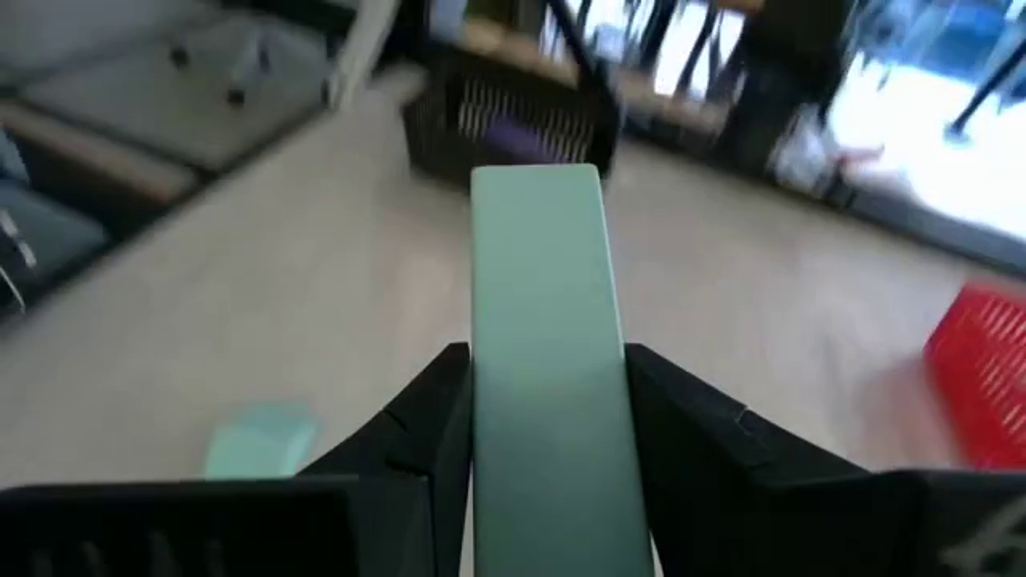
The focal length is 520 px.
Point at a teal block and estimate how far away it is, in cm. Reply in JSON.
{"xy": [561, 528], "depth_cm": 7.7}
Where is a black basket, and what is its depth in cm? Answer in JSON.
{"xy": [483, 90], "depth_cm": 44.7}
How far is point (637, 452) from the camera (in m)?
0.091
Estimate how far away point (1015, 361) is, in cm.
29.9
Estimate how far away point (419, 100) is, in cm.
38.5
